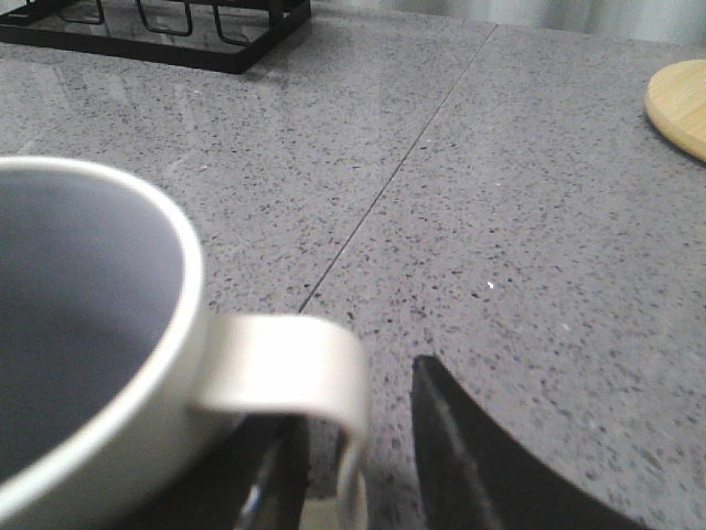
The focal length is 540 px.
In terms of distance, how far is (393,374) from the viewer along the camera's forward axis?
181 millimetres

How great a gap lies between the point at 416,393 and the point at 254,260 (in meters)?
0.135

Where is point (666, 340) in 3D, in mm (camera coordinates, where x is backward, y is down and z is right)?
(-192, 31, 111)

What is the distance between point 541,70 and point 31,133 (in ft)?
1.048

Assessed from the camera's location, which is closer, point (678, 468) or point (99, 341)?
point (99, 341)

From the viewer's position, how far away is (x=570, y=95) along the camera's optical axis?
1.119 feet

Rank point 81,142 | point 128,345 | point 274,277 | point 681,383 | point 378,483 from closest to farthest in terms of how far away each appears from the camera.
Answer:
point 128,345, point 378,483, point 681,383, point 274,277, point 81,142

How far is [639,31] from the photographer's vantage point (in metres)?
0.442

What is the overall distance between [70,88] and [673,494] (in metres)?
0.375

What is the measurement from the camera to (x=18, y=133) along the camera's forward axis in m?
0.306

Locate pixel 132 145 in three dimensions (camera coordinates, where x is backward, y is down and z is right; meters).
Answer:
(-0.296, -0.058, -0.118)

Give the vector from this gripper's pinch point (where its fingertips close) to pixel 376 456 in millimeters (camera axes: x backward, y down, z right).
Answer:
(-43, 28, 5)

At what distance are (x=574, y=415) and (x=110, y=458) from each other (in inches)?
5.79

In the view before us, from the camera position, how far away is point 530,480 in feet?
0.227

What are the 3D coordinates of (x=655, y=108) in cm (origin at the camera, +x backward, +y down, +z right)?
(-29.9, -7.8, 16.7)

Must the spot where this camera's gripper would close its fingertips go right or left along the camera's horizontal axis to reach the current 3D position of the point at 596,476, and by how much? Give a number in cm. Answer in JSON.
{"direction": "right", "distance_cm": 6.7}

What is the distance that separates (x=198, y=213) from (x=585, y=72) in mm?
276

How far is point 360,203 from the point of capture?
0.837ft

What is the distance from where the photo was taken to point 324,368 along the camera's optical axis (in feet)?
0.266

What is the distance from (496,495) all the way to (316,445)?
0.102 m

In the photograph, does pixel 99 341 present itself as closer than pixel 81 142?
Yes

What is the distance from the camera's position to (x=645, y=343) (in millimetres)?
191

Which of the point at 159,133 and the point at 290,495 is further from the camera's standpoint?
the point at 159,133

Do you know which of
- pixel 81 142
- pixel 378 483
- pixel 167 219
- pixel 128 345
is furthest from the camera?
pixel 81 142

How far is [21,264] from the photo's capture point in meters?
0.107

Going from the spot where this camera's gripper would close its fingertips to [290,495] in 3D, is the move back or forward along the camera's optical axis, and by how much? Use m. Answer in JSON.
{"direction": "back", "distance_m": 0.029}

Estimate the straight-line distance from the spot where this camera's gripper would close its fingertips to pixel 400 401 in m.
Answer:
0.061
